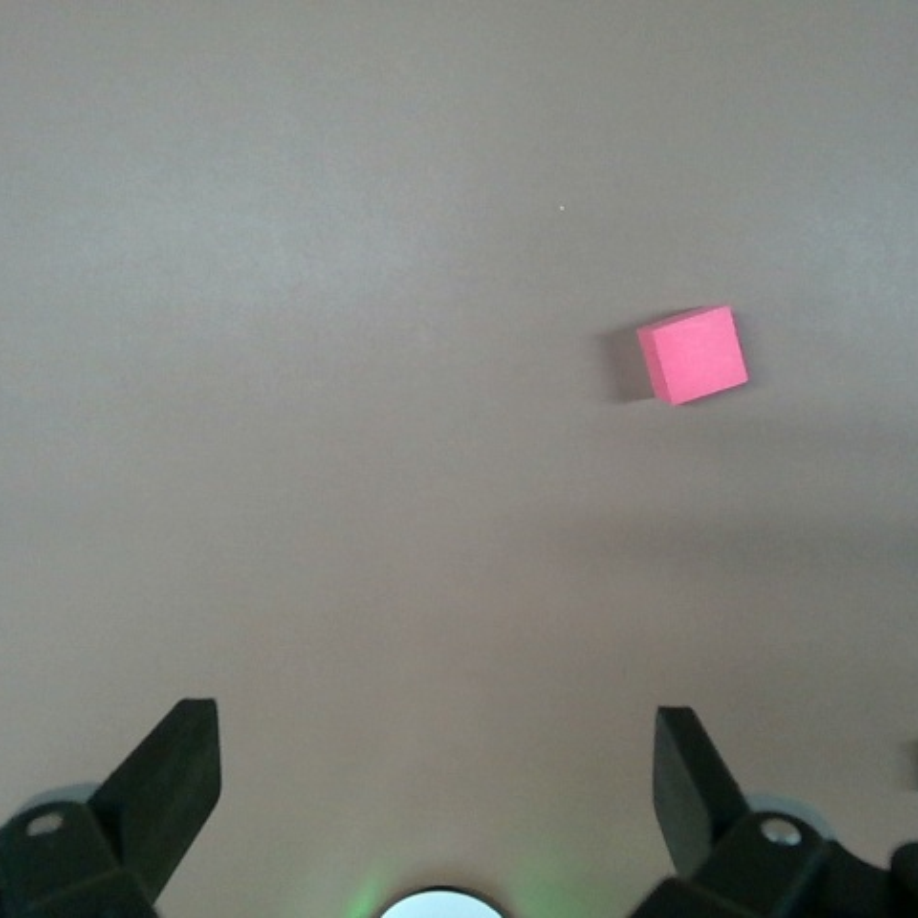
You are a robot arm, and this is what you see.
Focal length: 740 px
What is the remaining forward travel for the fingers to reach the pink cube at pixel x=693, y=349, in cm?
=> 40.0 cm
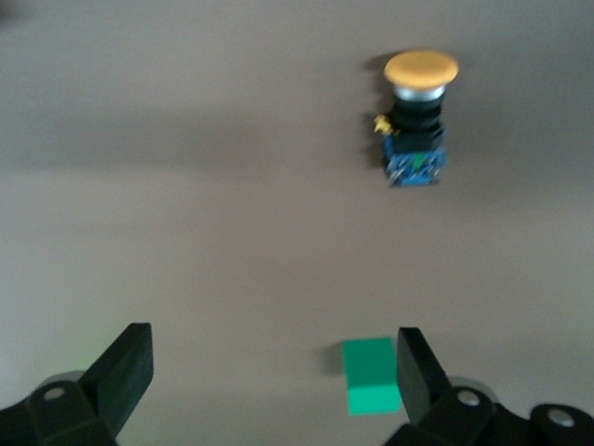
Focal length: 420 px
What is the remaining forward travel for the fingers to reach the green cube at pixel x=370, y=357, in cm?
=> 22.4 cm
